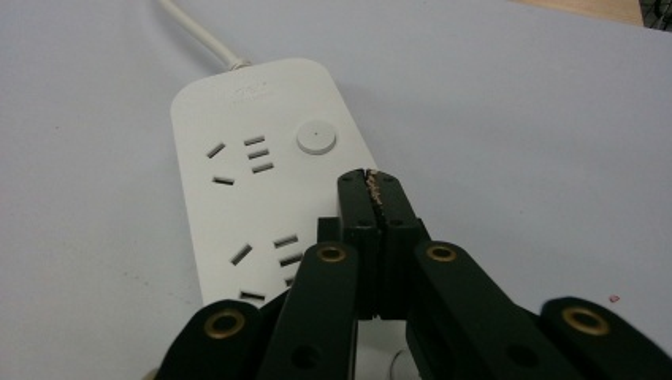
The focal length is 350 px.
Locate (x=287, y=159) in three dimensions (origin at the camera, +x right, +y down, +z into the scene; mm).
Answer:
(-17, -11, 125)

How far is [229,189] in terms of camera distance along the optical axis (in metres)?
0.119

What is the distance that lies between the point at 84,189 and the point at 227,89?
80mm

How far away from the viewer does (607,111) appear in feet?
0.588

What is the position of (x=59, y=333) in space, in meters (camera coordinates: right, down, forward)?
(-0.099, 0.052, 0.123)

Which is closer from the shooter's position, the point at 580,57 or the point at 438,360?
the point at 438,360

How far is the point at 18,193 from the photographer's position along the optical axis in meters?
0.150

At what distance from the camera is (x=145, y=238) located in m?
0.141

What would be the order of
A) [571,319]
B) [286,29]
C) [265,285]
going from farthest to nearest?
[286,29] → [265,285] → [571,319]

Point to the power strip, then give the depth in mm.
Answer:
(254, 182), 120 mm

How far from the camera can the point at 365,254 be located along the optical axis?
79mm

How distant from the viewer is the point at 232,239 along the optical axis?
0.110m

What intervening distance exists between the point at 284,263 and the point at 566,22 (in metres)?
0.234

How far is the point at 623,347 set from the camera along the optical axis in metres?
0.052

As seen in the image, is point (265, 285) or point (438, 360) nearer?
point (438, 360)

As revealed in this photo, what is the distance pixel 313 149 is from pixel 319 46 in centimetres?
10.3

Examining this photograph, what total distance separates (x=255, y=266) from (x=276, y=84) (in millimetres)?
77

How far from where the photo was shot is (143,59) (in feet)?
0.634
